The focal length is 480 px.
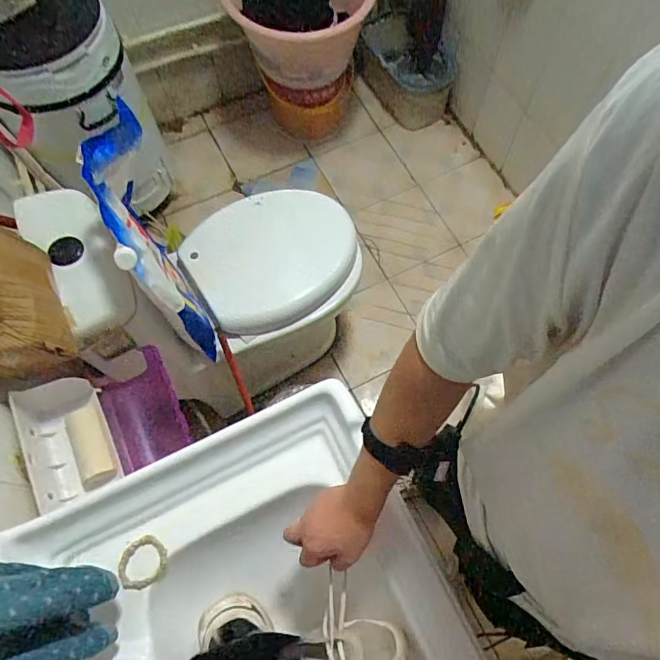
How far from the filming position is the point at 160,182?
4.860 ft

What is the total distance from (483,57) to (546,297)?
0.417m

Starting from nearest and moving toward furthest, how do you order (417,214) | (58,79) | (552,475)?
(552,475), (58,79), (417,214)

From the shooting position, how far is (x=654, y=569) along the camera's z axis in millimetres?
274

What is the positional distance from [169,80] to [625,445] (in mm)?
1534

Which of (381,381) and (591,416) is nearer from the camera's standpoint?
(591,416)

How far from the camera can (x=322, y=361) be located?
1539mm

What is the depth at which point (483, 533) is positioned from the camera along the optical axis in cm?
50.2

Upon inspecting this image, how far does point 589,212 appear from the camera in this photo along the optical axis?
0.239 m

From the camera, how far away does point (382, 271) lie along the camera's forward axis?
1570 millimetres

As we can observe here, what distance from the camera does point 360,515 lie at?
20.02 inches

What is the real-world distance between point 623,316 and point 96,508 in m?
0.623

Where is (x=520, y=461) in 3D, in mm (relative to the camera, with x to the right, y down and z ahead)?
(156, 107, 373)

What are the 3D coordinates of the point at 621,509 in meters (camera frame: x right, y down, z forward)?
(0.188, 0.115, 0.288)

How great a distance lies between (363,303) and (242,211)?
542mm

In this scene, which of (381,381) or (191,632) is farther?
(381,381)

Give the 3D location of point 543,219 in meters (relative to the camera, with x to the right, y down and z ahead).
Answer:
(0.123, -0.063, 0.269)

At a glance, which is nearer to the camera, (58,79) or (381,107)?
(58,79)

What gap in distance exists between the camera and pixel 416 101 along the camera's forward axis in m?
1.386

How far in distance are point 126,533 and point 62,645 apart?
174 mm

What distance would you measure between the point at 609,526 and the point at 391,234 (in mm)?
1359

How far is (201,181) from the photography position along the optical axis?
1554mm

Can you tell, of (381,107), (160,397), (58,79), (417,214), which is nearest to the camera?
(160,397)
